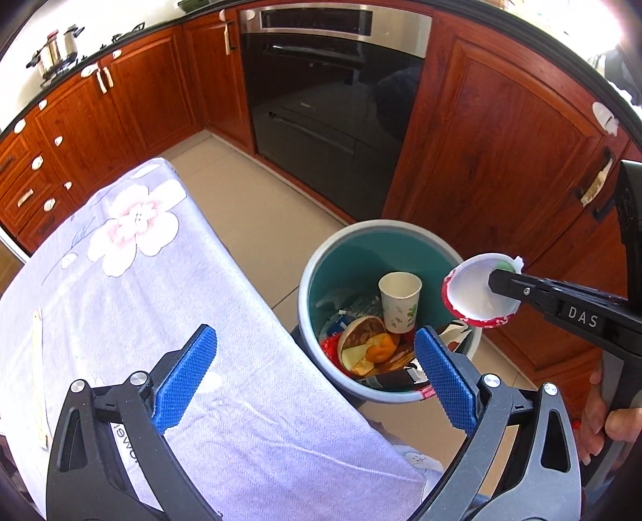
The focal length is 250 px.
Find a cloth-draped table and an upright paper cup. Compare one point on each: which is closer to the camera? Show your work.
Cloth-draped table: pixel (169, 321), depth ≈ 19.8 cm
Upright paper cup: pixel (399, 301), depth ≈ 33.9 cm
Compare the depths: 19.8 < 33.9
Closer to the camera: cloth-draped table
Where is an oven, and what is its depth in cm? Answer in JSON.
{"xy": [333, 120], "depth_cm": 54.7}
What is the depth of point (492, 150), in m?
0.310
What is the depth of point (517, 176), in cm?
29.9
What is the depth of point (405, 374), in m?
0.239
